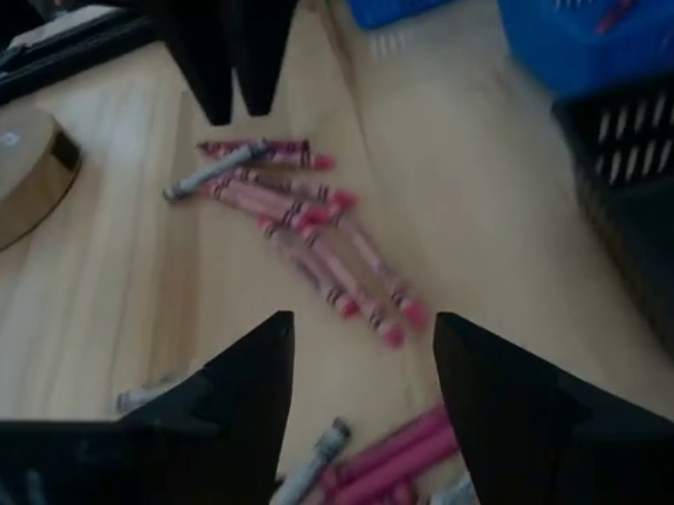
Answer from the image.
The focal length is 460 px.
- pixel (66, 209) camera range: 34.0 cm
- pixel (274, 300) camera range: 23.5 cm
- pixel (520, 72) camera range: 28.1 cm
